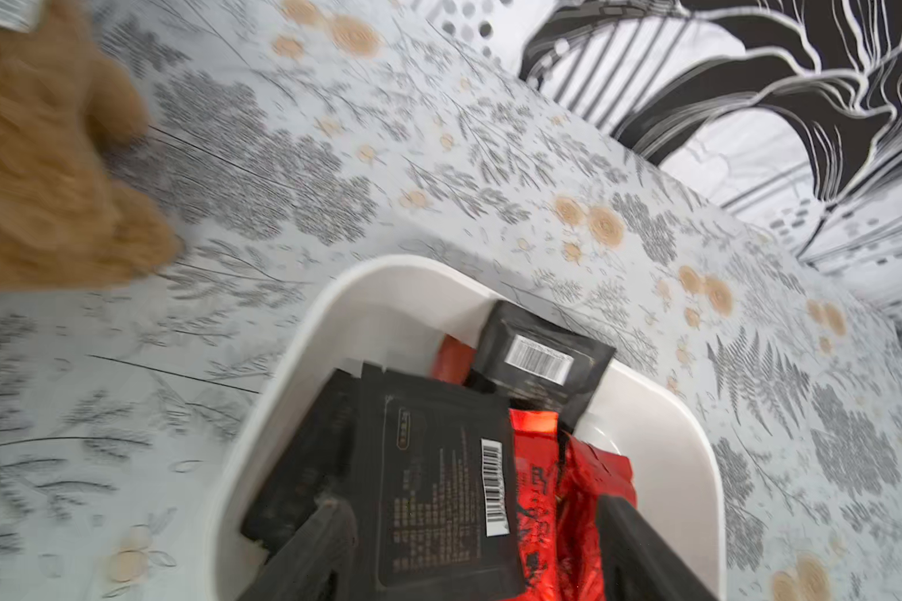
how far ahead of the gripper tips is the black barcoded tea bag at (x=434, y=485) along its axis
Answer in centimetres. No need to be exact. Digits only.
4
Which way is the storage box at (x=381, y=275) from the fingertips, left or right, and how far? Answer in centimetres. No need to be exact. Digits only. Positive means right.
-4
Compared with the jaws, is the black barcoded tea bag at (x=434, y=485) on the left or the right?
left
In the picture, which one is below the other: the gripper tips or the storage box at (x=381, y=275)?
the gripper tips
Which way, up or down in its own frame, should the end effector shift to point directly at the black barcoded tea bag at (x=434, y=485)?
down
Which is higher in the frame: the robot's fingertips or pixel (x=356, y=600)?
the robot's fingertips
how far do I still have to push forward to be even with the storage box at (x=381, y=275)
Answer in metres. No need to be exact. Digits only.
0.11
